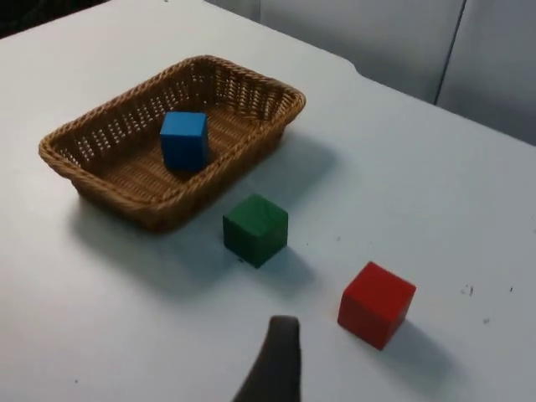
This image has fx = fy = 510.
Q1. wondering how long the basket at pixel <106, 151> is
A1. roughly 29.6 cm

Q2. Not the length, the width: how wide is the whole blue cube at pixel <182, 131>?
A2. roughly 5.7 cm

